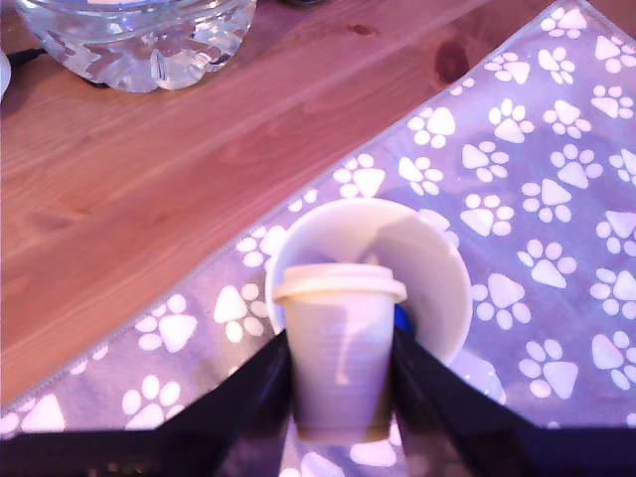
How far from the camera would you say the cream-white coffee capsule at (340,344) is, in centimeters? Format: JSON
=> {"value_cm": 10.3}
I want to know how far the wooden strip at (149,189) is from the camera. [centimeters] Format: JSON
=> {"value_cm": 24.1}
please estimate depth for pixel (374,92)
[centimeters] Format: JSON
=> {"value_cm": 28.0}
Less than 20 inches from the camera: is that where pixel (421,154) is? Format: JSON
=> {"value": true}
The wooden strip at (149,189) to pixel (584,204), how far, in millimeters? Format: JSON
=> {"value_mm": 241}
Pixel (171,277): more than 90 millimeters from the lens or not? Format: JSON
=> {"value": true}
